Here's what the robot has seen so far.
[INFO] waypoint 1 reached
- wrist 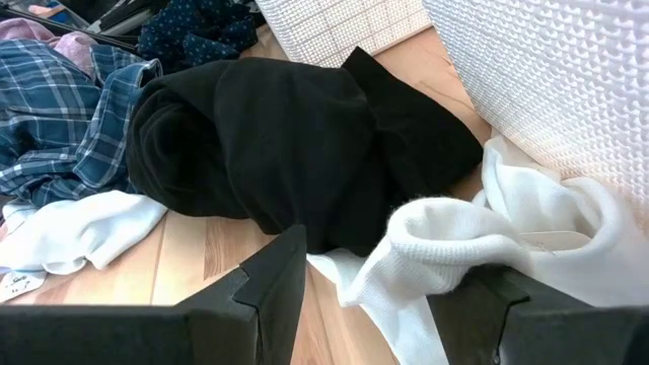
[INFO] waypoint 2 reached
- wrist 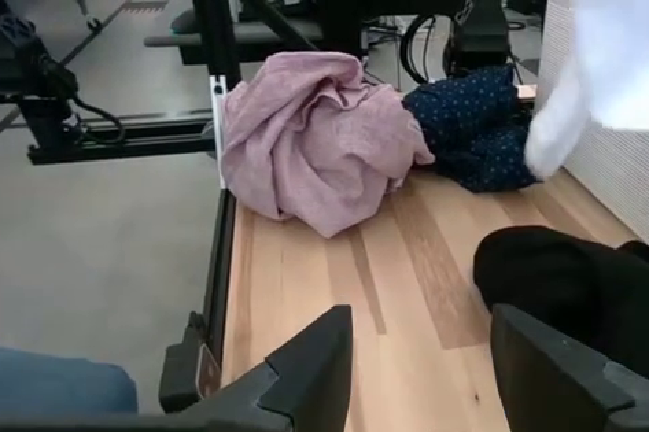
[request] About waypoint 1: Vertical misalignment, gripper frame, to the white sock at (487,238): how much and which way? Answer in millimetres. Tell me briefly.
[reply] A correction of 21 millimeters up.
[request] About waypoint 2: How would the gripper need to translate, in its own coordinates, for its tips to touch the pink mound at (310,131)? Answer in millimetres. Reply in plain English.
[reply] 82 millimeters to the left, 7 millimeters up and 393 millimeters forward from the fingertips.
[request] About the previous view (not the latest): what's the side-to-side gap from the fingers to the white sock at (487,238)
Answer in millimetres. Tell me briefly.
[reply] About 23 millimeters to the right.
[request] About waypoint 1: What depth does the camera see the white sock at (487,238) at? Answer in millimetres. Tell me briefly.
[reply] Roughly 68 millimeters.
